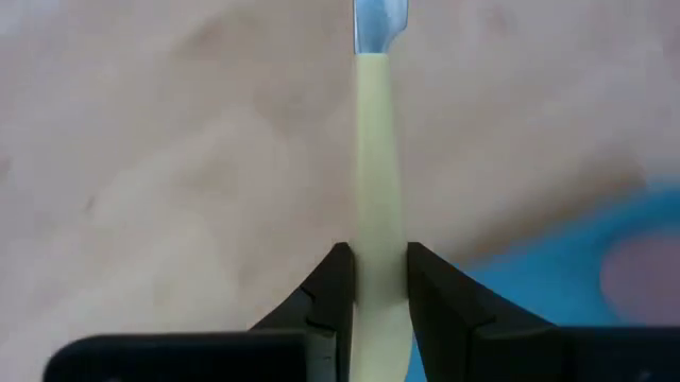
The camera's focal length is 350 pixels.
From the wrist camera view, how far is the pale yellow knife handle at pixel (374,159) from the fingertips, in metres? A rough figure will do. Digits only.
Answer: 0.03
